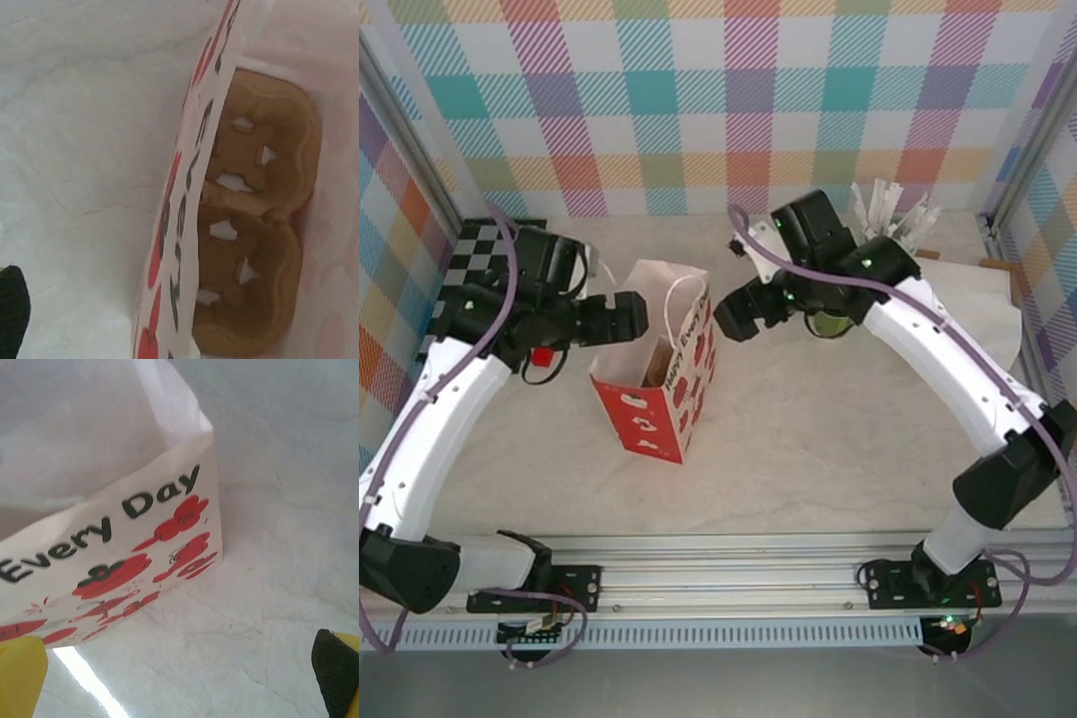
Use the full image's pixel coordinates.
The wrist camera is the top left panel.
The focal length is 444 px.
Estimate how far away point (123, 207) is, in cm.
34.6
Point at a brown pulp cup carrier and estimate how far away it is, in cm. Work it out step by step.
Location: (255, 214)
Endpoints: (231, 356), (276, 78)
Span in the image = √((276 - 231)² + (356 - 78)²) = 282 px
Actual span ≈ 21.2 cm
Distance from the camera = focal length × actual span / span in the image = 444 × 21.2 / 282 = 33.4 cm
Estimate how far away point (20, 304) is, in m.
0.092
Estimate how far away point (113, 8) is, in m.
0.367
